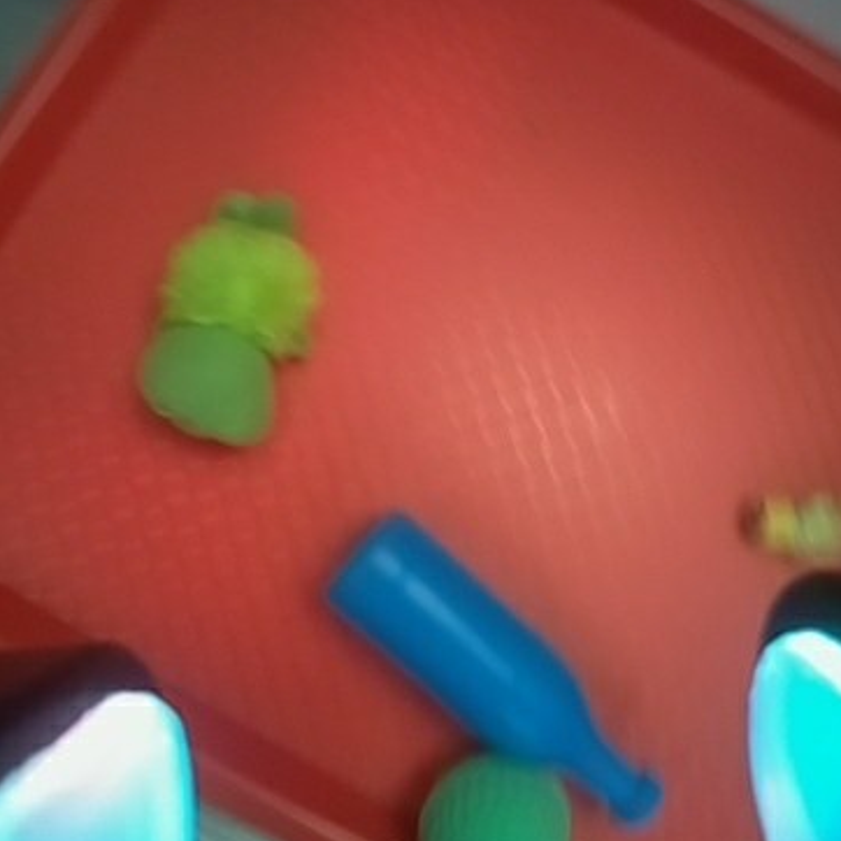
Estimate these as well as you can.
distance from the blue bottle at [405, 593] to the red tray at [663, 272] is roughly 0.128 meters
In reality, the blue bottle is 0.030 meters wide.
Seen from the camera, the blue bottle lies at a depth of 0.196 meters.
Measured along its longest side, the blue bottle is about 0.106 meters.
